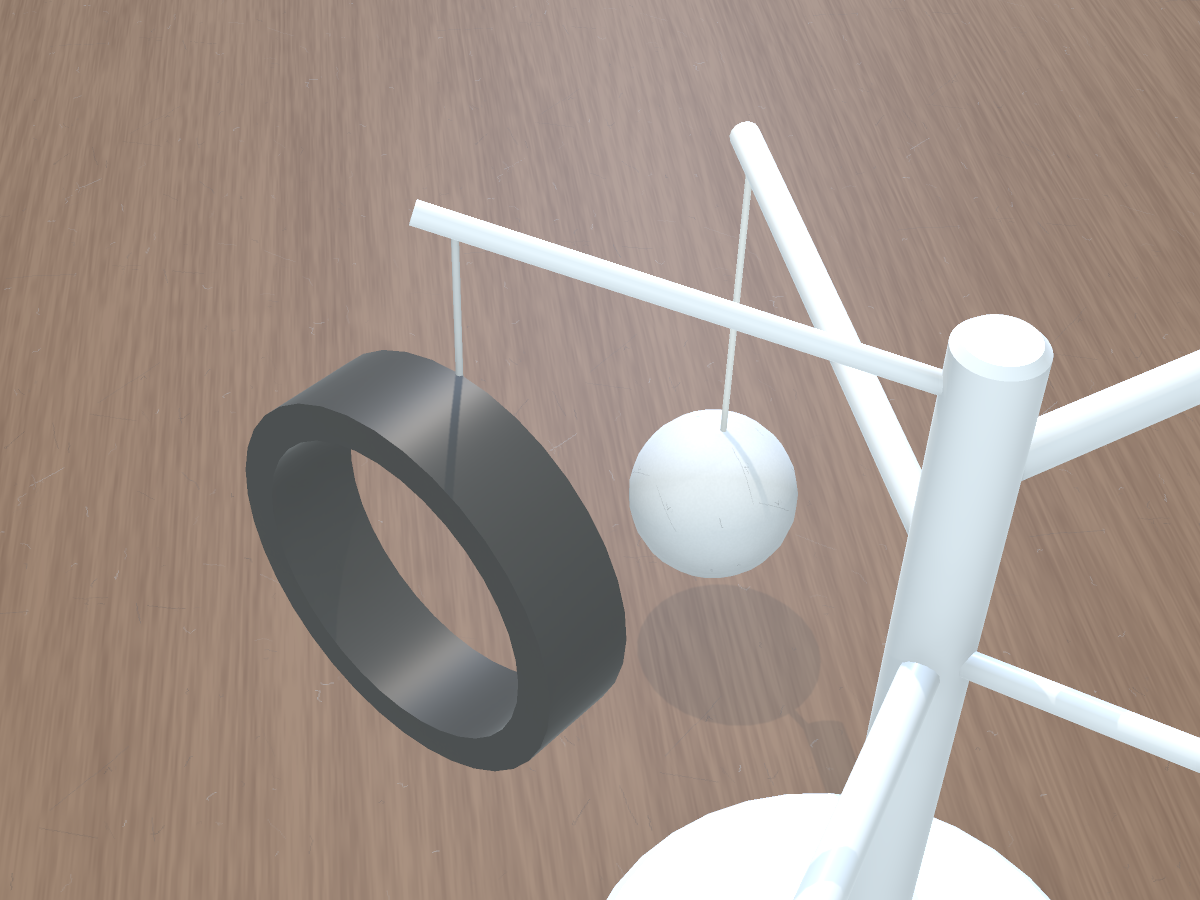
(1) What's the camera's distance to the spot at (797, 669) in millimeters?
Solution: around 625mm
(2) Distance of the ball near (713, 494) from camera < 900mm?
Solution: yes
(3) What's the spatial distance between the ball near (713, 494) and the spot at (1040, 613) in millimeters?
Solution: around 155mm
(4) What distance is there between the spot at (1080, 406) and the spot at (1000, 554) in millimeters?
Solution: around 36mm
